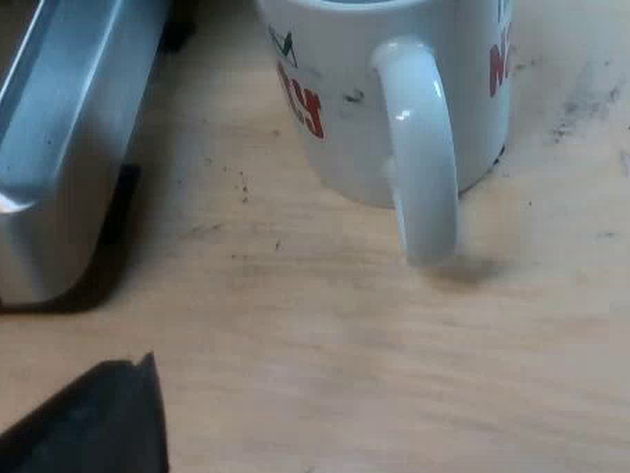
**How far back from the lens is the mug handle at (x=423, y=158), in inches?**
The camera is 9.1 inches from the mug handle at (x=423, y=158).

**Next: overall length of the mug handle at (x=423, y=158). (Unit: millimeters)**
I'd put the mug handle at (x=423, y=158) at 68 millimeters.

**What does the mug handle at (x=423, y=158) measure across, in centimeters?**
Best guess: 1.7 centimeters.

